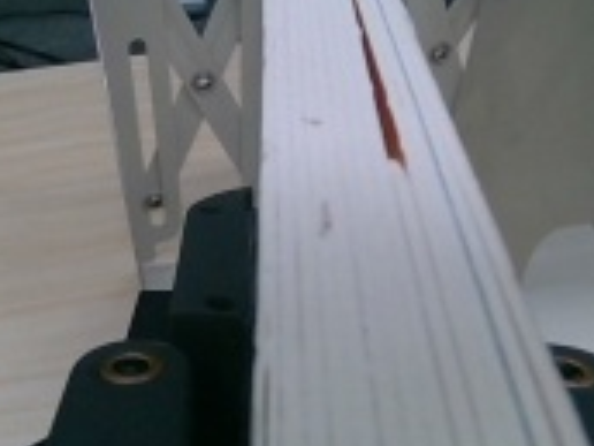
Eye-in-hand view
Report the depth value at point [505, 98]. 29.2 cm or so.
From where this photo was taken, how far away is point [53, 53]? Close to 153.9 cm.
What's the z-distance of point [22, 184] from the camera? I'd estimate 38.0 cm.
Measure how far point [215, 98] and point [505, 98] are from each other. Approximately 11.2 cm.
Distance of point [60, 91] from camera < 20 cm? Nope
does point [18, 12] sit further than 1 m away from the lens Yep
